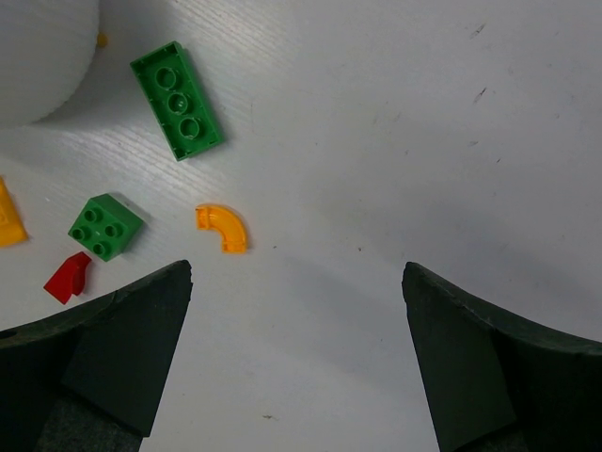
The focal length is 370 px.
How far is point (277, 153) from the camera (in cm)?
24.0
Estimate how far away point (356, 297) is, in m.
0.26
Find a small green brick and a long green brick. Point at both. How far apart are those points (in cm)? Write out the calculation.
Small green brick: pixel (106, 227), depth ≈ 23.9 cm
Long green brick: pixel (177, 100), depth ≈ 23.0 cm
Difference in the image plane ≈ 9.3 cm
Depth difference = 23.9 - 23.0 = 0.9 cm
Straight-line distance = √(difference in the image plane² + depth difference²) = √(9.3² + 0.9²) = 9.3 cm
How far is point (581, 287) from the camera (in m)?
0.25
